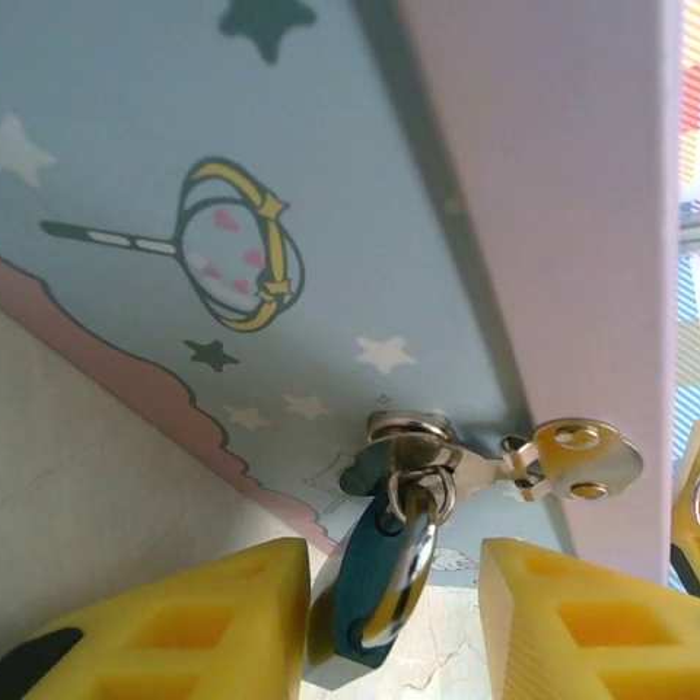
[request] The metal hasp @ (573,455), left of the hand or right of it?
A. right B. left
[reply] A. right
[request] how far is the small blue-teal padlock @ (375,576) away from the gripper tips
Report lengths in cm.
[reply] 1.6 centimetres
